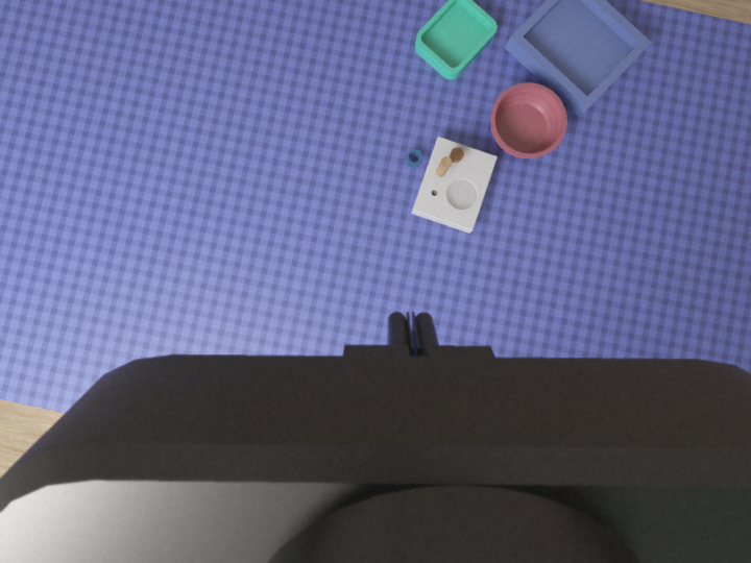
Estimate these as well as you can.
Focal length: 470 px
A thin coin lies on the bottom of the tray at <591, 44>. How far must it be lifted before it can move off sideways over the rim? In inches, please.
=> 0.4 inches.
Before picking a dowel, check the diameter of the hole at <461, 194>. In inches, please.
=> 1.2 inches.
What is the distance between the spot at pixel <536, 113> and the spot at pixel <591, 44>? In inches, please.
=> 3.6 inches.
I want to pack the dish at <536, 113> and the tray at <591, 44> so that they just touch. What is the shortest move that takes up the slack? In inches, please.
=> 0.6 inches.
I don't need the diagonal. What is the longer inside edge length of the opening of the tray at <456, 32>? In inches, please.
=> 2.4 inches.
